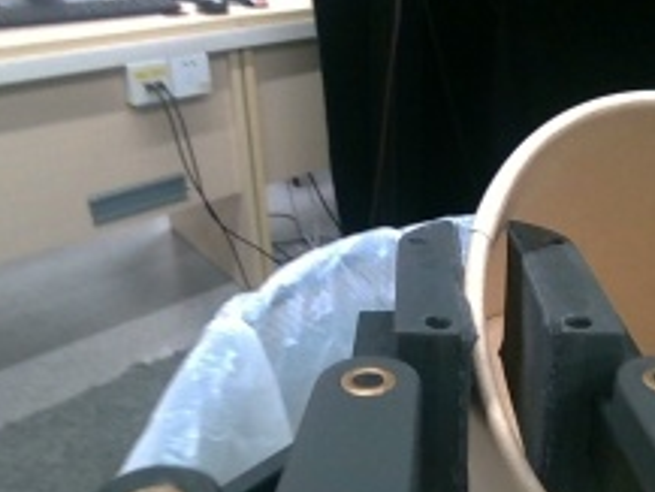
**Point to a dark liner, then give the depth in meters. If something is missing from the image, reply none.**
none

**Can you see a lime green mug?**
no

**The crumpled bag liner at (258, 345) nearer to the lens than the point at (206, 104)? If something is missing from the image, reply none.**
yes

